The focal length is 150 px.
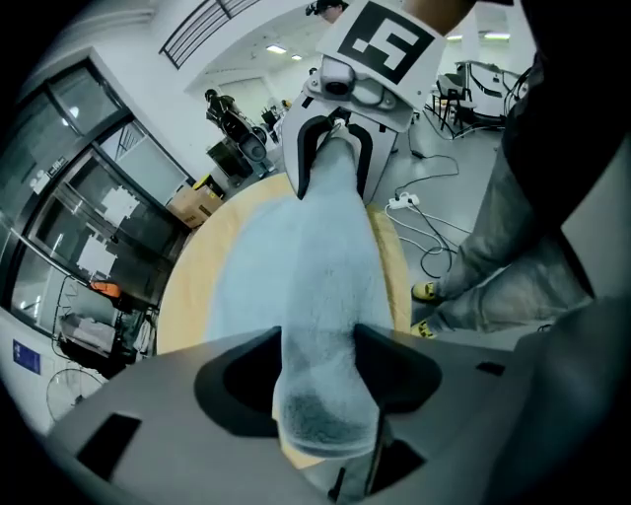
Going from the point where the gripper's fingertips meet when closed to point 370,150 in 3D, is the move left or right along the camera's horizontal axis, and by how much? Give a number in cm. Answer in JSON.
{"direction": "right", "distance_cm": 4.4}

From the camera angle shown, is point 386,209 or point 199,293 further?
point 386,209

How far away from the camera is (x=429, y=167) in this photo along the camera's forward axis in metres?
1.075

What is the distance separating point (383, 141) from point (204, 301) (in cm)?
36.3

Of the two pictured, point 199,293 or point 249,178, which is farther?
point 249,178

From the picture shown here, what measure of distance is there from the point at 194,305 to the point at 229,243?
15.1cm

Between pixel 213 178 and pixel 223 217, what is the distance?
2992mm

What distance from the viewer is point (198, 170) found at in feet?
7.349

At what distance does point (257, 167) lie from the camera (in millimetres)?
2271

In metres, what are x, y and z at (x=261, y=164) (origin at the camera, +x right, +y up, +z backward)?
(-0.929, 1.567, -2.249)

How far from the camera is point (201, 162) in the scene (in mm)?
2267

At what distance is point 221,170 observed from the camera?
2.319 metres

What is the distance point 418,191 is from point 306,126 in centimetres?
127.9

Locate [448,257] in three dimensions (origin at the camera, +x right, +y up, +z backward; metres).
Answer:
(0.803, -0.020, -0.723)

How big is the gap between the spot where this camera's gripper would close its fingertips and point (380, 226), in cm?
12.6

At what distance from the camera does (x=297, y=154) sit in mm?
134

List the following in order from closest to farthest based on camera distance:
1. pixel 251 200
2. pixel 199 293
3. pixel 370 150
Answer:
pixel 370 150
pixel 199 293
pixel 251 200

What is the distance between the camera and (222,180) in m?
2.506

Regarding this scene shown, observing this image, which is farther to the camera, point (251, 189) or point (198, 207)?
point (198, 207)

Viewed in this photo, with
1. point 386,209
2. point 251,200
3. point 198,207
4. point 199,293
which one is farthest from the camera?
point 198,207

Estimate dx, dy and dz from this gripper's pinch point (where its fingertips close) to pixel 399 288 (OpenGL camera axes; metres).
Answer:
(0.075, 0.020, -0.023)

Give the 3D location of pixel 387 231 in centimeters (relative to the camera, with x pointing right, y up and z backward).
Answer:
(8.5, 2.8, -16.3)

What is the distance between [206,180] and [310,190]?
120.31 inches

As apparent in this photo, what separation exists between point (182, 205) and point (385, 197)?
110.24 inches

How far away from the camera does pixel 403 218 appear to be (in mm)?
952

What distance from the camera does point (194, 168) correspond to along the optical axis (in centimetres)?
215.9
